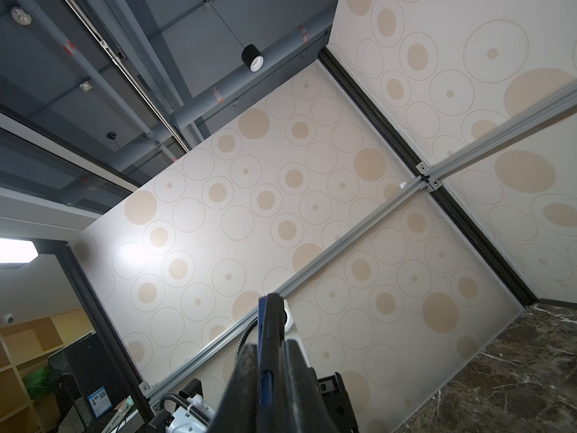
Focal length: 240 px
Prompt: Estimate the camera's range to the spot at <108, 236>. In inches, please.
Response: Approximately 28.2 inches

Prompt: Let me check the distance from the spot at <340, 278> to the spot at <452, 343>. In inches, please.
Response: Approximately 14.0 inches

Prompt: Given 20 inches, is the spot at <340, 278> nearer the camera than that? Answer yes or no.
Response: No

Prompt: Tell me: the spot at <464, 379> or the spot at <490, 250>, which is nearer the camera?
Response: The spot at <464, 379>

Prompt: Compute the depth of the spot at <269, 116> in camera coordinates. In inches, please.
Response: Approximately 32.2 inches

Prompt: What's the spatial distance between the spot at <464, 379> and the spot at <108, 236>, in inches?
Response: Approximately 41.0 inches

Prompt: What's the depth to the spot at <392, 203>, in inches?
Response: Approximately 30.2 inches

